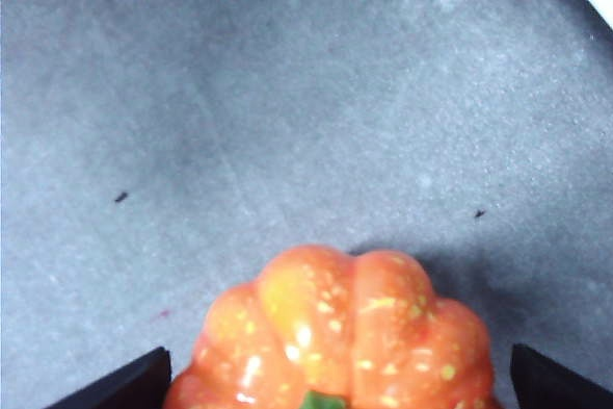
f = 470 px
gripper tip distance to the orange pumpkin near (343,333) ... 1 inch
